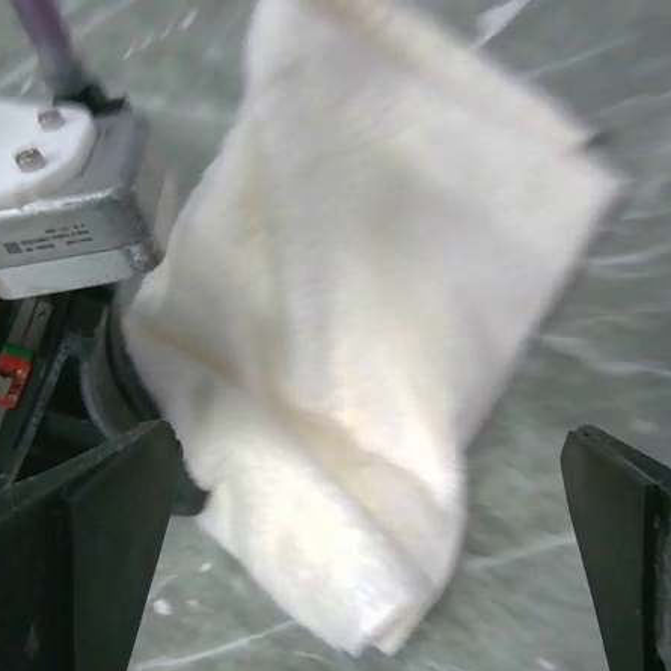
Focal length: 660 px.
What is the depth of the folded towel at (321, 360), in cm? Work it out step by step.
Physical size ≈ 21.9 cm
Opposite edges: (235, 556), (464, 41)
Size in pixels = sqrt((464 - 235)^2 + (556 - 41)^2) = 564 px
Depth = focal length * physical size / size in pixels = 660 * 21.9 / 564 = 25.6 cm
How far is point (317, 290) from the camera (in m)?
0.256
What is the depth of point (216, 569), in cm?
29.2
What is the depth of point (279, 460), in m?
0.244
